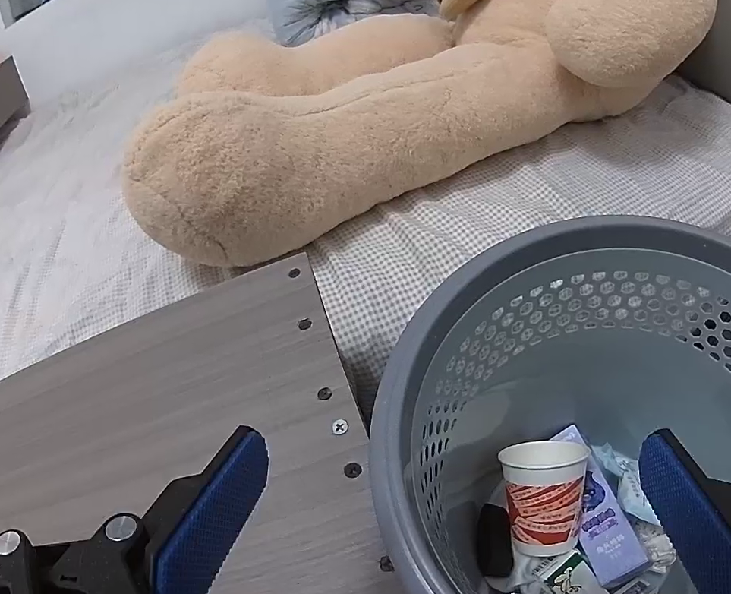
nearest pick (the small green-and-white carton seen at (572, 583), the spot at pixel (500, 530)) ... small green-and-white carton seen at (572, 583)
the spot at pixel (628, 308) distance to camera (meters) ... 0.276
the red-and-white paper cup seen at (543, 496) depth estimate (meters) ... 0.293
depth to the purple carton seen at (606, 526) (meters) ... 0.300
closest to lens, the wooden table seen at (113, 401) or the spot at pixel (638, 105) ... wooden table seen at (113, 401)
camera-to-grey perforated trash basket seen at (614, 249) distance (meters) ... 0.250
